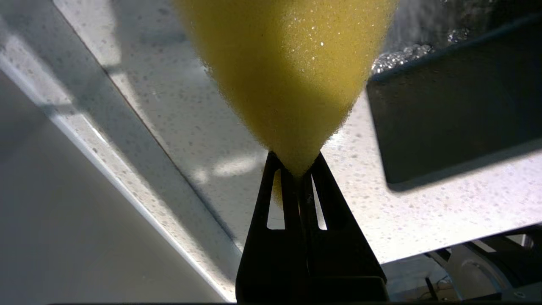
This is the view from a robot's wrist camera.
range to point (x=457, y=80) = 34.5 cm
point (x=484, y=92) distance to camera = 31.2 cm
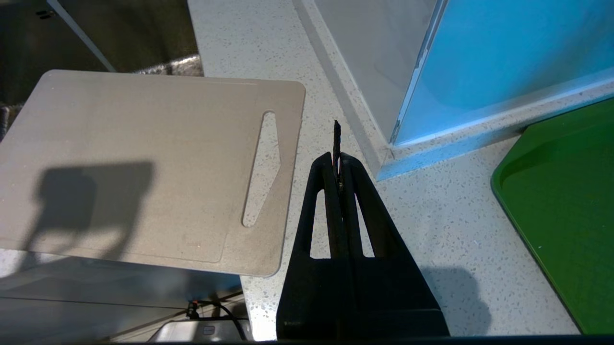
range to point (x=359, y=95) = 35.6 cm
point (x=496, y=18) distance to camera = 20.4 cm
